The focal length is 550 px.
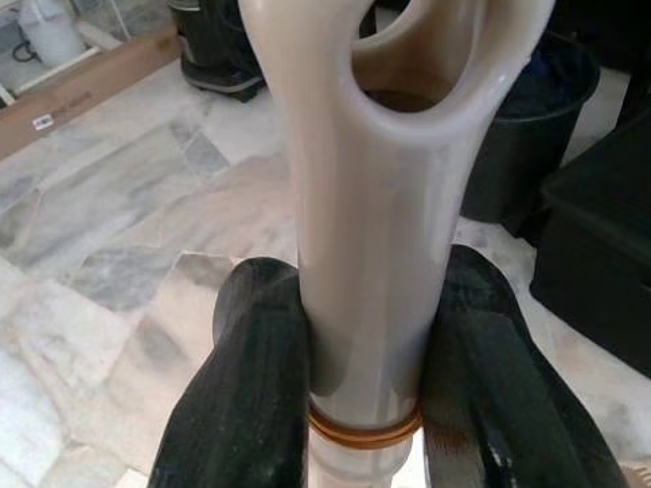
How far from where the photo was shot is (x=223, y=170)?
50.14 inches

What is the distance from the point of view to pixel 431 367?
0.083m

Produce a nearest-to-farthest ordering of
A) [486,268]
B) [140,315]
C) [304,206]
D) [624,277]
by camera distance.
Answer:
[304,206], [486,268], [624,277], [140,315]

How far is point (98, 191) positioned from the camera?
4.230 ft

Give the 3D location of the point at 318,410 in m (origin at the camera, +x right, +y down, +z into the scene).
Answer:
(-0.001, 0.029, 0.094)

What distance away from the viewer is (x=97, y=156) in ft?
4.528

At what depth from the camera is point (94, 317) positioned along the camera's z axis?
41.09 inches

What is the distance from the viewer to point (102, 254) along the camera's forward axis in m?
1.152

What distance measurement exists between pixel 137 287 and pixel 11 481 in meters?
0.392

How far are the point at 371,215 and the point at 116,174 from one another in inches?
53.83

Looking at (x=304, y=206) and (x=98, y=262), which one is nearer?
(x=304, y=206)

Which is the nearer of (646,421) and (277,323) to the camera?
(277,323)

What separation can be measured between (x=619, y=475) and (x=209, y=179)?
1.246m

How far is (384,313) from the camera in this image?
0.075 metres

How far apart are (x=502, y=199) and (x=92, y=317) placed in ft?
2.634

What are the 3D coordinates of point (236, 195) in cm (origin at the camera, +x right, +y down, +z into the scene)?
(-19.8, -10.7, 121.0)

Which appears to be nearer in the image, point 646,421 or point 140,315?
point 646,421

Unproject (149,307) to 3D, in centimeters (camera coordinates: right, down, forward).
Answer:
(-33.7, 12.1, 104.2)

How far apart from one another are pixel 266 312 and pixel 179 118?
144.6 centimetres

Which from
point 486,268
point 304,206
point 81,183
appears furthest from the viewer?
point 81,183

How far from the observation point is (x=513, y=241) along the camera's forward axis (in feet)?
3.337

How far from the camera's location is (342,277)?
71mm

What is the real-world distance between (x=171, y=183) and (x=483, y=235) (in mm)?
708
